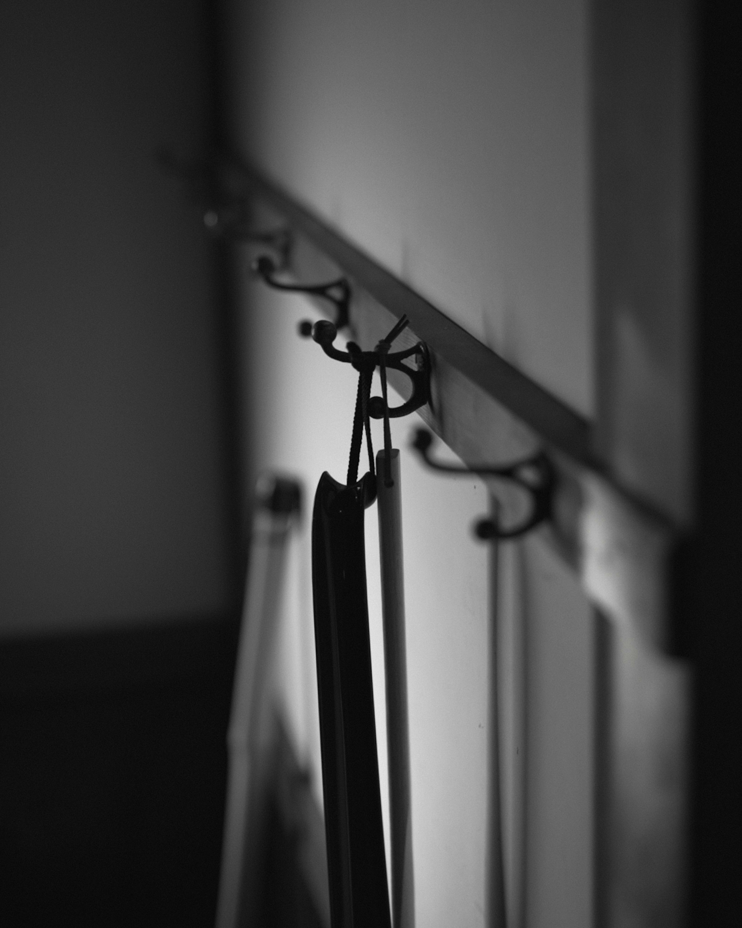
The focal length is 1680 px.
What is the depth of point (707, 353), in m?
0.776
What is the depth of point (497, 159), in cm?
105.8
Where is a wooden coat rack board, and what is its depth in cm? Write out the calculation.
Location: (497, 420)
Edge pixels: (241, 164), (671, 647)
Size in pixels = √((671 − 241)² + (647 − 164)²) = 647 px
True size ≈ 36.0 cm
Depth = focal length × true size / size in pixels = 1680 × 36.0 / 647 = 93.5 cm
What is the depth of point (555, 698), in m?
0.994
